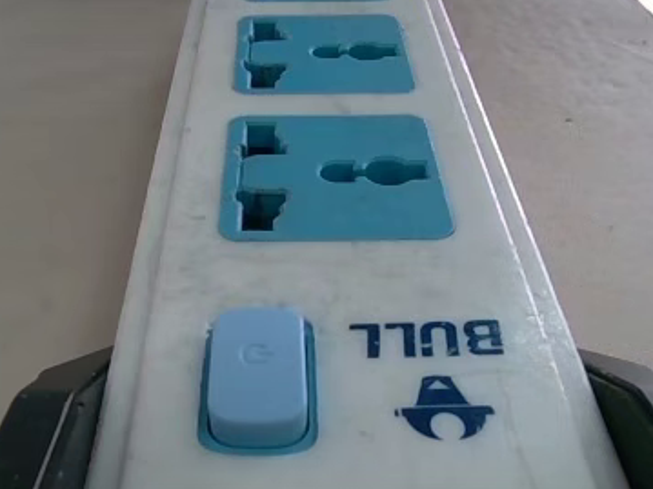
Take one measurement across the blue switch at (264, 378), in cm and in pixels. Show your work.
True size ≈ 1.1 cm
Opposite edges: (208, 378), (308, 378)
Size in pixels = 308 − 208 = 100 px
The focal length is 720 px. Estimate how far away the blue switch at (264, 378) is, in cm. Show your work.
Depth = focal length × true size ÷ size in pixels = 720 × 1.1 ÷ 100 = 7.9 cm
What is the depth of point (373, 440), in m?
0.077
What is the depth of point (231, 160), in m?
0.114
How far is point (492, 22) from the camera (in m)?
0.230
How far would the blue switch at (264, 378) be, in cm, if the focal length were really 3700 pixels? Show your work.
Depth = focal length × true size ÷ size in pixels = 3700 × 1.1 ÷ 100 = 40.7 cm
